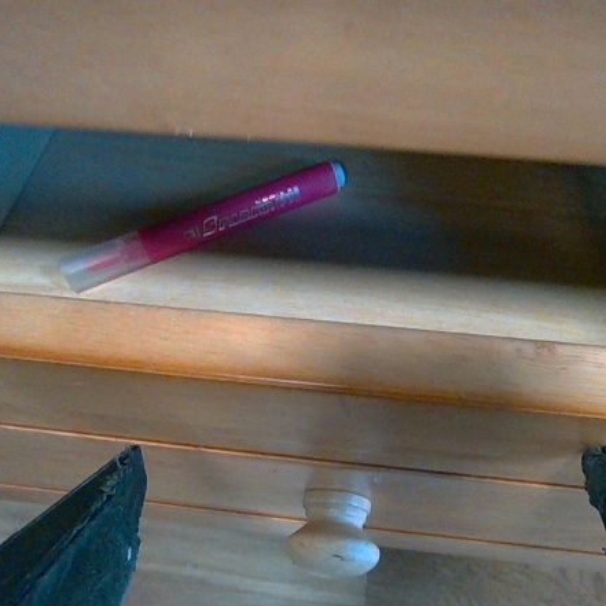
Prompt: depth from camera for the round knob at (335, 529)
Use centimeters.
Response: 12.8 cm

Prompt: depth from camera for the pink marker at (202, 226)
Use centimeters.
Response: 23.2 cm

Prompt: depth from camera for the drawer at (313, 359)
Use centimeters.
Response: 8.9 cm

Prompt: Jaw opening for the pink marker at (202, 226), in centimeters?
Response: 1.4 cm

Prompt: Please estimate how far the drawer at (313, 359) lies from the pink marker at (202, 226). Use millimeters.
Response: 159 mm

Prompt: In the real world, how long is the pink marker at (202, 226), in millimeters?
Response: 126 mm

